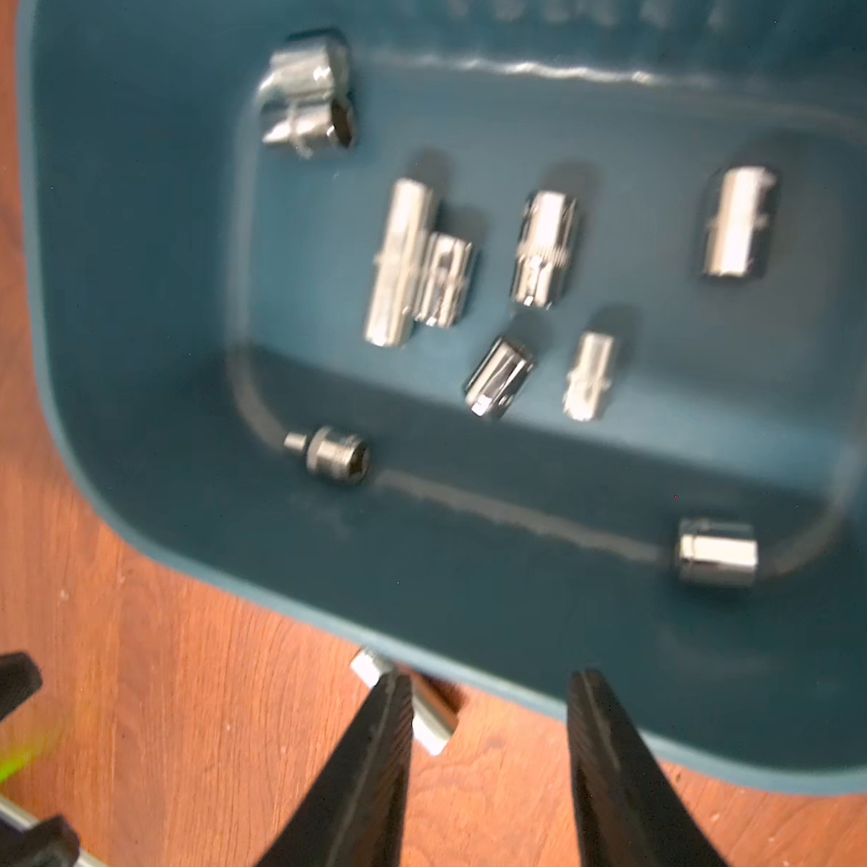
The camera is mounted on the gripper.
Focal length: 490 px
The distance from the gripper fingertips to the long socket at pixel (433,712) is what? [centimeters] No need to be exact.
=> 11 centimeters
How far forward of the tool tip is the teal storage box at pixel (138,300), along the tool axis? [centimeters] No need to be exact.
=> 9 centimeters
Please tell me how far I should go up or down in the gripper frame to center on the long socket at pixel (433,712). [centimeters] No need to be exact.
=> 9 centimeters down
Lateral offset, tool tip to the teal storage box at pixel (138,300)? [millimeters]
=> 116 millimeters left
